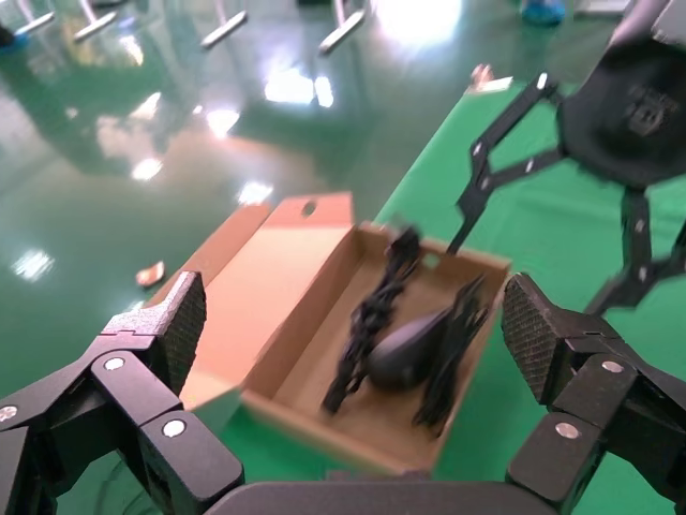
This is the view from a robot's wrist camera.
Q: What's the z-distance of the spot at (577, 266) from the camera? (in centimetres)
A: 52.5 centimetres
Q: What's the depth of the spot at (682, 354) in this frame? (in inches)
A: 17.3 inches
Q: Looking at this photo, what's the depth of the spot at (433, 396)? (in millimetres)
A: 418 millimetres
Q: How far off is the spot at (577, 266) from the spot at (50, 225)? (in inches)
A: 31.1 inches
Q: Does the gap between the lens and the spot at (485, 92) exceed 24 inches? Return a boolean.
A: true
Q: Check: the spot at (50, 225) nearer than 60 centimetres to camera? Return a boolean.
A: false
